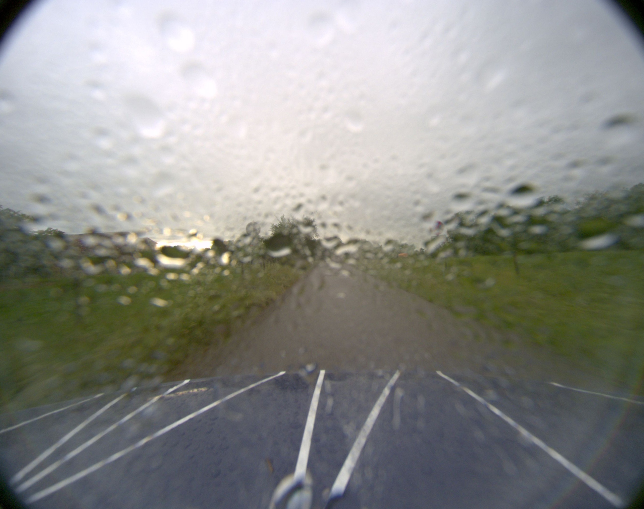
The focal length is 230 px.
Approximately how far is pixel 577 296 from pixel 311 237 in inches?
1157

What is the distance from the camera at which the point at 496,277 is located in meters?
8.26

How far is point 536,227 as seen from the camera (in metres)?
66.7

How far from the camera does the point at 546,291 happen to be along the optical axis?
608 cm

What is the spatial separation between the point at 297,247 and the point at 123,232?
125ft

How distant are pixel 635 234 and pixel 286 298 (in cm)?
8487

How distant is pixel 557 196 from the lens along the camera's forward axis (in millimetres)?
69953

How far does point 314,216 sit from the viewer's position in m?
36.0

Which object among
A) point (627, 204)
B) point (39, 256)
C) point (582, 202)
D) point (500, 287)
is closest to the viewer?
point (500, 287)

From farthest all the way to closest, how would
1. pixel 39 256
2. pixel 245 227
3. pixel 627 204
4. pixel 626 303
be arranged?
1. pixel 627 204
2. pixel 39 256
3. pixel 245 227
4. pixel 626 303

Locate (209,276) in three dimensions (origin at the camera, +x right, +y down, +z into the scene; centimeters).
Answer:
(-804, 141, 1599)

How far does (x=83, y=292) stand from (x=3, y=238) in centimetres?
2114

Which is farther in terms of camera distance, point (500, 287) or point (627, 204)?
point (627, 204)

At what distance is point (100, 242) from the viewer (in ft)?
133

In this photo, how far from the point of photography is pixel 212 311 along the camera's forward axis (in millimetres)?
5350

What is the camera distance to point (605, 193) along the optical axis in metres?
69.9

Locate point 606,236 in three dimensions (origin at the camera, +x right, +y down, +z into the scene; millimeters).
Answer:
(69244, -4879, 55383)

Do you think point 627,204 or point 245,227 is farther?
point 627,204

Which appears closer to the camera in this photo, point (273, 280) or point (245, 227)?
point (245, 227)

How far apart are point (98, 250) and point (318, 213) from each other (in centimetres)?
3853

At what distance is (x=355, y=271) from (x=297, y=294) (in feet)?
46.3

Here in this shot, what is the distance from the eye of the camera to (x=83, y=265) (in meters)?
33.3

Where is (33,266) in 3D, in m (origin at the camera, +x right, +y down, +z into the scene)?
(-34.04, 1.11, 26.58)
